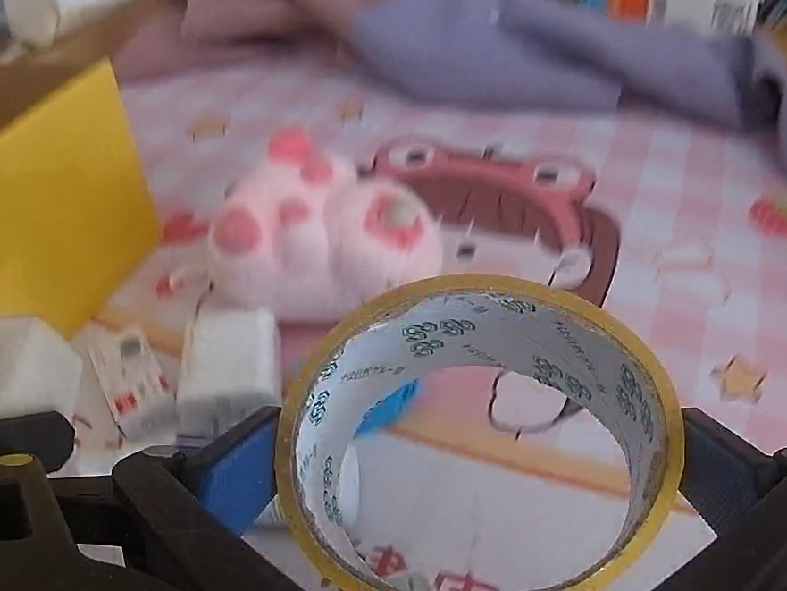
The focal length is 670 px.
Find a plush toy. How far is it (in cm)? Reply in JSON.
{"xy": [303, 241], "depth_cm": 27.4}
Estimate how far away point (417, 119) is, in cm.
46.9
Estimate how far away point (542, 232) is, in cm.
37.0
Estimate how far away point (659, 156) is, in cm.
42.9
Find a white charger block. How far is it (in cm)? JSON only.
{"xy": [5, 367], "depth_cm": 14.9}
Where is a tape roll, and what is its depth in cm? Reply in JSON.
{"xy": [442, 323], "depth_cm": 14.8}
